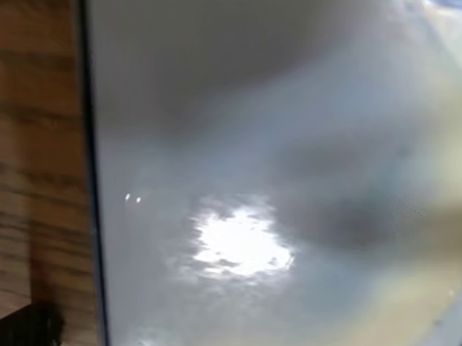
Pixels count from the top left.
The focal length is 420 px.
TCP lateral offset to the phone	Right: 0.5 inches
lens-to-phone distance	2.5 inches
the phone up/down from approach axis (gripper frame)	Up: 2.2 inches
